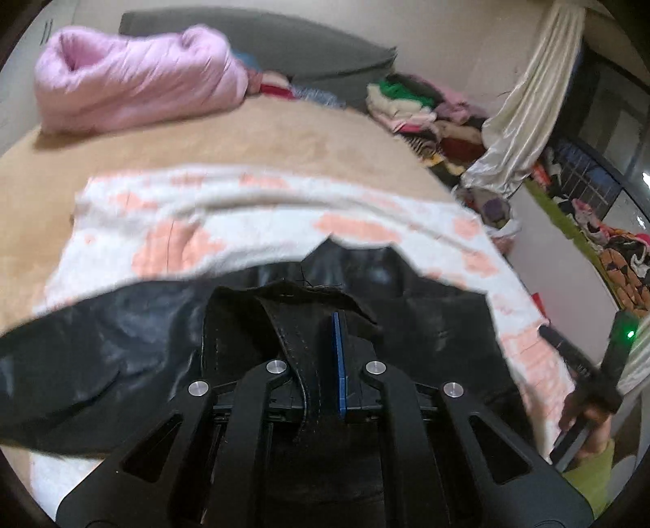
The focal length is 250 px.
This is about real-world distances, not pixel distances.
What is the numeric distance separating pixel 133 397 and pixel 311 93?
181.9cm

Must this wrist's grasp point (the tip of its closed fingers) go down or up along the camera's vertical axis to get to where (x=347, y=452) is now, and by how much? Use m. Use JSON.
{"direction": "down", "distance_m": 0.041}

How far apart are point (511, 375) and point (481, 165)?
5.982ft

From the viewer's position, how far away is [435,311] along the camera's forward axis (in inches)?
12.13

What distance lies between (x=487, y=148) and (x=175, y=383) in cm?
213.8

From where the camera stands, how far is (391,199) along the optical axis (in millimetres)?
598

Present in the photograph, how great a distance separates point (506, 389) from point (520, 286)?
1.469 feet

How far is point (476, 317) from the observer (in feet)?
1.05

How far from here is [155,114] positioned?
54.0cm

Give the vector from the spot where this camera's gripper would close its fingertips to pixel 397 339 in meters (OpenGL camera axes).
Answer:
(0.085, -0.058, -0.133)

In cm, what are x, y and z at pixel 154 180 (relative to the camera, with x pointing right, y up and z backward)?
(-30.1, 13.8, -35.5)

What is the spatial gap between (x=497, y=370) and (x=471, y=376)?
0.05 meters

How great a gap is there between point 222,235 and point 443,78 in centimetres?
249.1

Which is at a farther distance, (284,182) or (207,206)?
(284,182)

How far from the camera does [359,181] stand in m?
0.64

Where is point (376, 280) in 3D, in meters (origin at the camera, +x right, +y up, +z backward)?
(0.077, -0.032, -0.352)

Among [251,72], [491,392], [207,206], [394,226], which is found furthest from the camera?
[251,72]

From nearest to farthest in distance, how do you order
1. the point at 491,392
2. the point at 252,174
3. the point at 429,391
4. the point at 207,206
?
the point at 429,391, the point at 491,392, the point at 207,206, the point at 252,174

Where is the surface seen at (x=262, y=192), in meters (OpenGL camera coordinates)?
(-0.101, 0.110, -0.399)

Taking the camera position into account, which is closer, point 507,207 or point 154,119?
point 154,119

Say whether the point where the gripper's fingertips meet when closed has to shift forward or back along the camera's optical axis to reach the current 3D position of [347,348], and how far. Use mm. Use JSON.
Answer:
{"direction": "back", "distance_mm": 43}

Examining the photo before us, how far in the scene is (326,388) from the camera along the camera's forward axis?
0.08 m

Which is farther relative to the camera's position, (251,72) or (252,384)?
(251,72)

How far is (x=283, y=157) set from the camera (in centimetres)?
60.4

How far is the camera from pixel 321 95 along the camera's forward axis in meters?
1.48

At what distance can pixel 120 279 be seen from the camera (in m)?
0.23

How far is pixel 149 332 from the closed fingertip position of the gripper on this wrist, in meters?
0.17
